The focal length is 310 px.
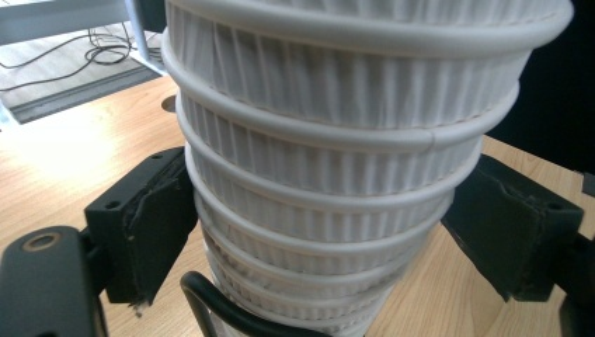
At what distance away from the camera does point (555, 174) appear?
37.9 cm

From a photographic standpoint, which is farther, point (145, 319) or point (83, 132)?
point (83, 132)

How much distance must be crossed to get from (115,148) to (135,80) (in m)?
1.622

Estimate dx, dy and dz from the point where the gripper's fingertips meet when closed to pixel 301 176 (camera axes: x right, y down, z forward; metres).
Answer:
(-0.004, 0.006, -0.057)

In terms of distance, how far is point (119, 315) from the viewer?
216mm

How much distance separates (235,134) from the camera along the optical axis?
50 millimetres

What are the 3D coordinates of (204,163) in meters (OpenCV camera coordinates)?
(-0.019, -0.001, 0.062)

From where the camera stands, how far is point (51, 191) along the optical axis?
291mm

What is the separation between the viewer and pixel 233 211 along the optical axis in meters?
0.063

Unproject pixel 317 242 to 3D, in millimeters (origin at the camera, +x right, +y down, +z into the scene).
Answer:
(4, 15, 61)

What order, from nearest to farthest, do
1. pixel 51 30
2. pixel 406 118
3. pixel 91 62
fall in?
pixel 406 118
pixel 51 30
pixel 91 62

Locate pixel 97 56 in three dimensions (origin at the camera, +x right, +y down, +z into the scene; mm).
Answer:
(-1230, -689, 1859)

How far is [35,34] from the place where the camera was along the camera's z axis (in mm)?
1397

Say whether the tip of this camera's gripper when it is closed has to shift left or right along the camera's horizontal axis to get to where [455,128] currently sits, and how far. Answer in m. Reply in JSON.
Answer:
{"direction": "right", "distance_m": 0.020}

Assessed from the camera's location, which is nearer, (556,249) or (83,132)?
(556,249)

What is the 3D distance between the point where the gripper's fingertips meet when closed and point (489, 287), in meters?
0.242

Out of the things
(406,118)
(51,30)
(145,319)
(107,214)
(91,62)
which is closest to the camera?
(406,118)

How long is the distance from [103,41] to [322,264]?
2477mm

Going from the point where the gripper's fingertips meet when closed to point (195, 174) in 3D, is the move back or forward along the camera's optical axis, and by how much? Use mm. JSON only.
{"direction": "back", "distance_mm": 37}

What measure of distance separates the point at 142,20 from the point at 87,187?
1.912 metres

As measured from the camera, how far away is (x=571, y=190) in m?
0.359

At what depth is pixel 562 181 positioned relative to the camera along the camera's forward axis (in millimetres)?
370

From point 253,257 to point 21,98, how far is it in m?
1.982

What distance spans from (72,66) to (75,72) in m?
0.071

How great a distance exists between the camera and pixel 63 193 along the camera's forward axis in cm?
29.1

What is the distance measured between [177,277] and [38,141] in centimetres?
25.1

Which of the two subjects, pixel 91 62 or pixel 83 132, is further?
pixel 91 62
